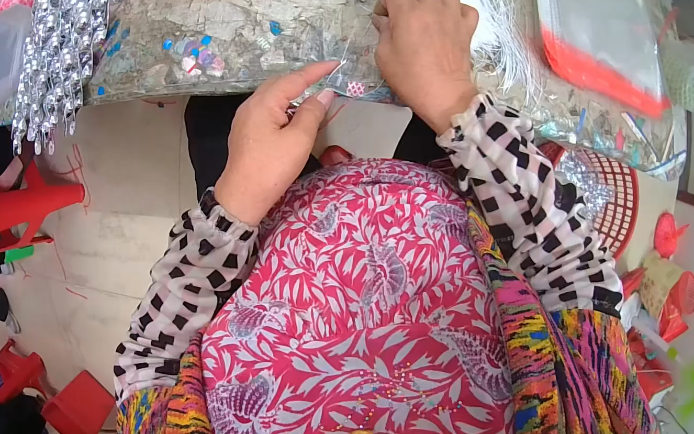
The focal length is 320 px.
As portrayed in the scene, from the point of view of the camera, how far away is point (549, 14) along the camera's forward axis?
24.8cm

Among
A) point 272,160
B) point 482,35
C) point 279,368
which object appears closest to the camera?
point 279,368

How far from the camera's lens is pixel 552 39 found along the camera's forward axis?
0.254m

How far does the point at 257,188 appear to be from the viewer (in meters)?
0.221

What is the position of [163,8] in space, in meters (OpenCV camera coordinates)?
(-0.194, -0.233, 0.253)

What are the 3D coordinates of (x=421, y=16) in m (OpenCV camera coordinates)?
(0.058, -0.153, 0.208)

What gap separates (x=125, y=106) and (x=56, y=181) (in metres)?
0.506

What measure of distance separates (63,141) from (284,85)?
4.603 feet

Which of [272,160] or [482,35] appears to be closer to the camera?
[272,160]

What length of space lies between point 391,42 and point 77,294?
1674 millimetres

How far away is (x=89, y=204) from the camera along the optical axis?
102.5 centimetres

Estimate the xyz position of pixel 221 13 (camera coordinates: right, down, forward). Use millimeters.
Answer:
(-122, -209, 261)

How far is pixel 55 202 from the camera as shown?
0.998 meters

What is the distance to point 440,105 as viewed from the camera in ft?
0.747

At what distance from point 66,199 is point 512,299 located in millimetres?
1564

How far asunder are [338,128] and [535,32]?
0.724 m

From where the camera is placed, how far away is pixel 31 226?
100.1 centimetres

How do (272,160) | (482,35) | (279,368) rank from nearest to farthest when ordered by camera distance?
(279,368)
(272,160)
(482,35)

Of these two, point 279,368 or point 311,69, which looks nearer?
point 279,368

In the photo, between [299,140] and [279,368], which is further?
[299,140]

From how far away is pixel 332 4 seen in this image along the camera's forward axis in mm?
264

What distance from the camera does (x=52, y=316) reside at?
1.137 meters

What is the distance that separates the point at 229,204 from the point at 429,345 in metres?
0.165
